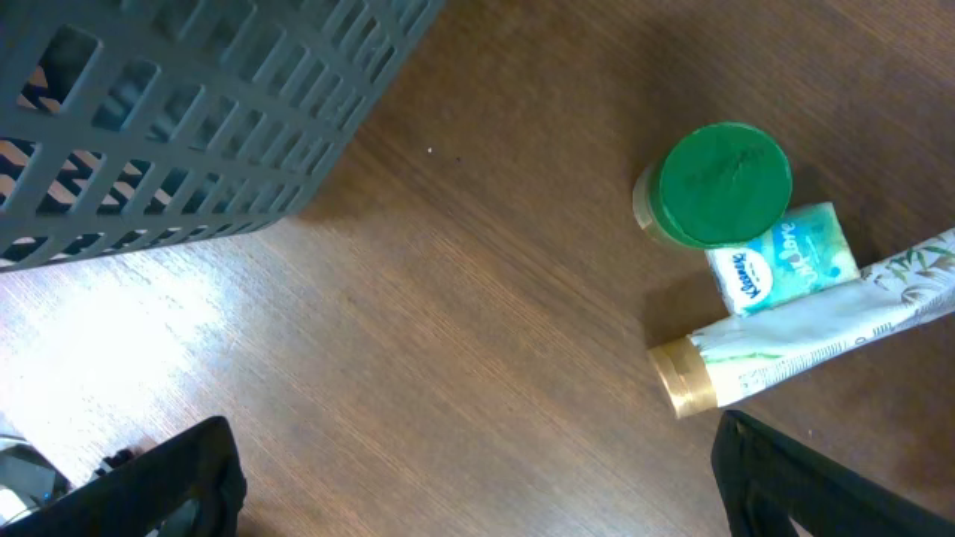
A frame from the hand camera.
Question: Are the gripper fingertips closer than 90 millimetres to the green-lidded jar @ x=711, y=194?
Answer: no

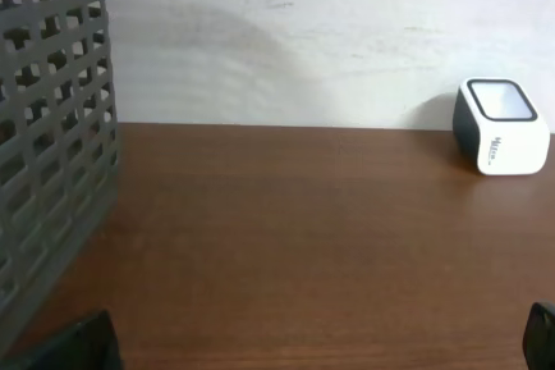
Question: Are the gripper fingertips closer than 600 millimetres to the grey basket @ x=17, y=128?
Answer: yes

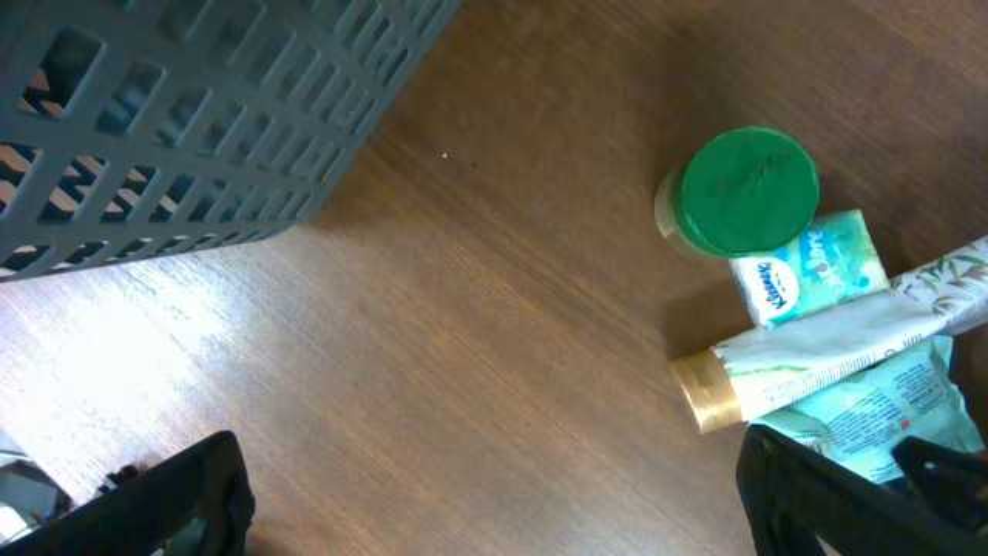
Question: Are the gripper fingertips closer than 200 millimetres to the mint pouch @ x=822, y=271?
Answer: no

